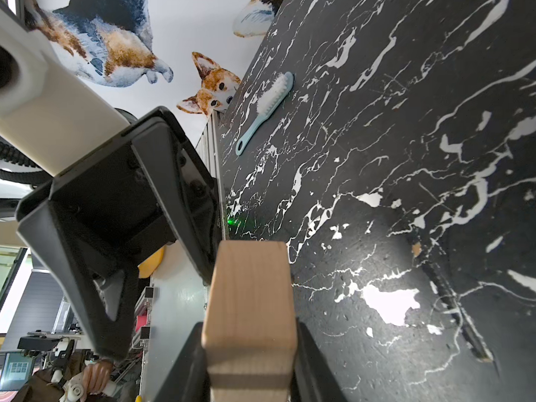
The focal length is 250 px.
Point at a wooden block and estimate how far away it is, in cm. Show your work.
Location: (248, 341)
Opposite edges: (205, 321), (296, 324)
Span in the image = √((296 - 205)² + (324 - 321)²) = 91 px
Real span ≈ 2.8 cm
Distance from the camera = focal length · real span / span in the image = 250 · 2.8 / 91 = 7.7 cm
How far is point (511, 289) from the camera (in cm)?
12.8
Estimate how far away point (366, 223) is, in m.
0.207
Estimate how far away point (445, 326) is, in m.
0.147
